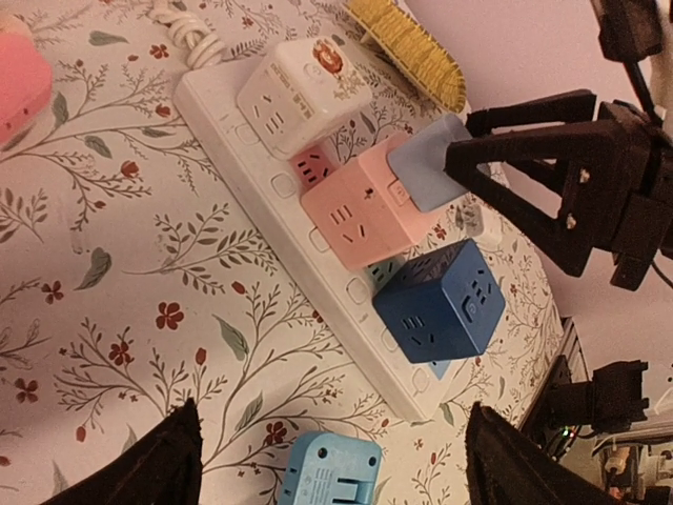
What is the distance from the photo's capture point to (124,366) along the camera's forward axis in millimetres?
162

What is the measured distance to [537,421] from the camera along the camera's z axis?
14.68 inches

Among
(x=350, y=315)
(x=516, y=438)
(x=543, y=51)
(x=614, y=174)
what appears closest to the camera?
(x=516, y=438)

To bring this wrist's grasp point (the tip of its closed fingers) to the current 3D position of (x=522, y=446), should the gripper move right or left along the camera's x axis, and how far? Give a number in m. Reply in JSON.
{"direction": "right", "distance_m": 0.043}

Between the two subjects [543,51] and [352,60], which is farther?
[543,51]

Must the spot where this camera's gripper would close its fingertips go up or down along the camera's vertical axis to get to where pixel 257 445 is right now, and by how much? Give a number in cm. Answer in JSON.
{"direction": "down", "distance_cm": 6.7}

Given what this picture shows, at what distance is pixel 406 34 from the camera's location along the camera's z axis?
455mm

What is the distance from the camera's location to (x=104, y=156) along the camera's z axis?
186mm

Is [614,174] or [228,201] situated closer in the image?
[614,174]

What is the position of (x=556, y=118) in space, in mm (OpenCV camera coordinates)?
(124, -72, 164)

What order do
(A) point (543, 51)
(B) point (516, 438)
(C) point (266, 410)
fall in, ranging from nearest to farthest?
1. (B) point (516, 438)
2. (C) point (266, 410)
3. (A) point (543, 51)

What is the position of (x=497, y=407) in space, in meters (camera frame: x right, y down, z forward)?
(0.183, 0.177, 0.343)

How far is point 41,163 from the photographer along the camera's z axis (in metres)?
0.16

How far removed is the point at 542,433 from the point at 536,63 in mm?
569

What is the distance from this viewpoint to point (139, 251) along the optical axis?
18.6 centimetres

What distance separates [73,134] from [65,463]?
0.621 feet

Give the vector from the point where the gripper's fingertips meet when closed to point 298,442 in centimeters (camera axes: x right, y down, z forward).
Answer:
(-1.9, 5.4, 8.1)

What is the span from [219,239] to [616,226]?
21.4 centimetres

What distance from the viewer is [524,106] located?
17.1cm

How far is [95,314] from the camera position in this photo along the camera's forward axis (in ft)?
0.53

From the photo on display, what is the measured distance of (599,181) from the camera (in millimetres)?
107

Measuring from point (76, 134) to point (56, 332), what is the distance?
0.396 feet

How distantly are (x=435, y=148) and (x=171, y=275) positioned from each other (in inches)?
6.37

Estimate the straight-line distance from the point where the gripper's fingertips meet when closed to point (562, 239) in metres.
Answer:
0.12

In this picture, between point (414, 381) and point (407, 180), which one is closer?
point (407, 180)

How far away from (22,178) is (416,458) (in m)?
0.34

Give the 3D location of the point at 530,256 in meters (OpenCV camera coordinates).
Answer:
(0.309, 0.013, 0.504)
